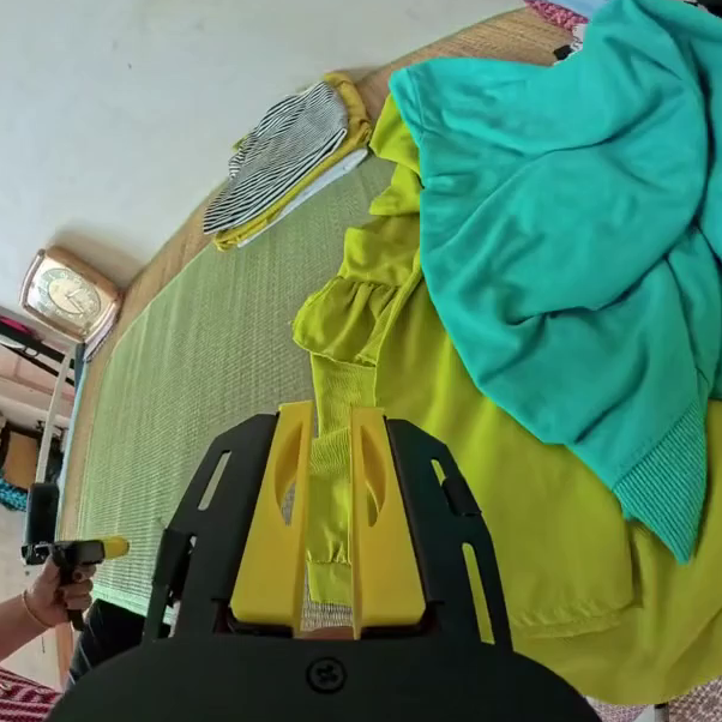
At what distance from the camera does the spot at pixel (70, 355) appear?
[A] 0.28 meters
[B] 1.11 meters
[C] 0.56 meters
[D] 2.19 meters
Answer: B
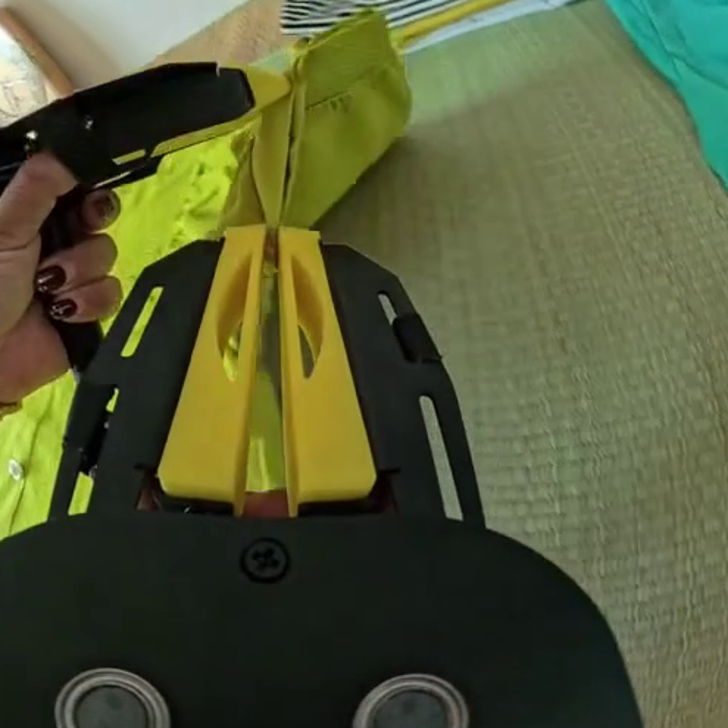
At what distance from the camera does the spot at pixel (496, 196) appear?
[A] 0.24 meters
[B] 0.81 meters
[C] 0.36 meters
[D] 0.54 meters
Answer: A
